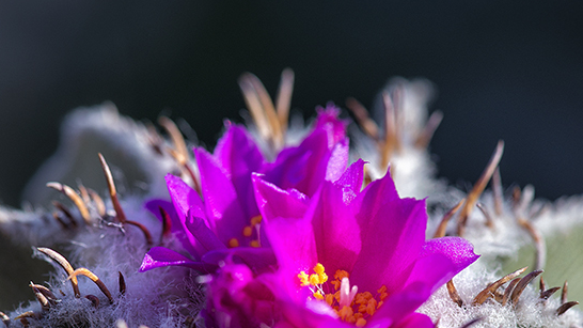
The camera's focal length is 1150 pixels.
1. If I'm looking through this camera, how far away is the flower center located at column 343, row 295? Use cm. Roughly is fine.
12 centimeters
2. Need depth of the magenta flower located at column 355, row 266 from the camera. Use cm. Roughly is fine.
13 centimeters
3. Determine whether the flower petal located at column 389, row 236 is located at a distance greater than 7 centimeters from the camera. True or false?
true
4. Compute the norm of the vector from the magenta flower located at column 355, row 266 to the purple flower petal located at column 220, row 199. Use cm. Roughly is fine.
2 centimeters
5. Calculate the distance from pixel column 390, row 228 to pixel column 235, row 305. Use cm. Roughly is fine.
2 centimeters
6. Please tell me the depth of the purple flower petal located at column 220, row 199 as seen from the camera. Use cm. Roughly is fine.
13 centimeters
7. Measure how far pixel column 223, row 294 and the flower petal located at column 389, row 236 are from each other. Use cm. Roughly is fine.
2 centimeters
